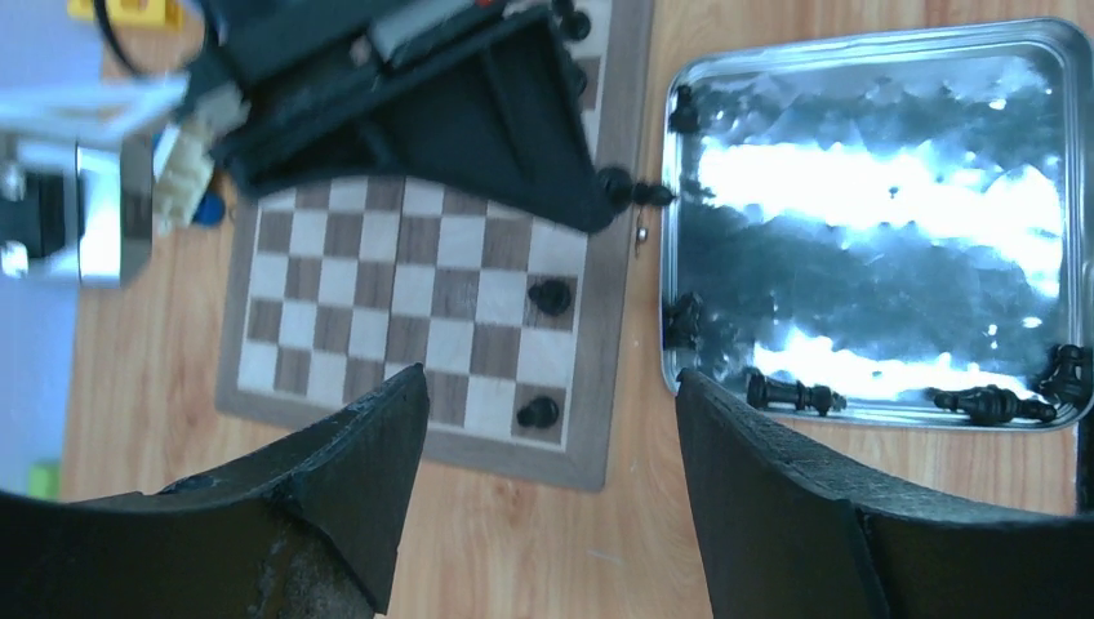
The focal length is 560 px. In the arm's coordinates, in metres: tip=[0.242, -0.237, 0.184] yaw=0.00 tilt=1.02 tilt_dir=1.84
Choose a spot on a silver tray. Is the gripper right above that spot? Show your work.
Silver tray: at (875, 231)
Where the gripper would land: (672, 369)
Gap right in the picture ≈ 0.099 m
Gap up in the picture ≈ 0.070 m
Picture right, in the arm's axes = (cos(yaw), sin(yaw)) = (cos(0.00), sin(0.00)) = (1.000, 0.000)
Picture up, in the arm's axes = (-sin(yaw), cos(yaw)) = (0.000, 1.000)
Move = gap right × picture right + gap up × picture up = 0.099 × (1.000, 0.000) + 0.070 × (0.000, 1.000) = (0.099, 0.070) m
Goal = tip + move = (0.242, -0.237) + (0.099, 0.070) = (0.341, -0.167) m
Distance to move = √(0.099² + 0.070²) = 0.121 m
Lined up (within 0.02 m)? 0.121 ≥ 0.02, so no
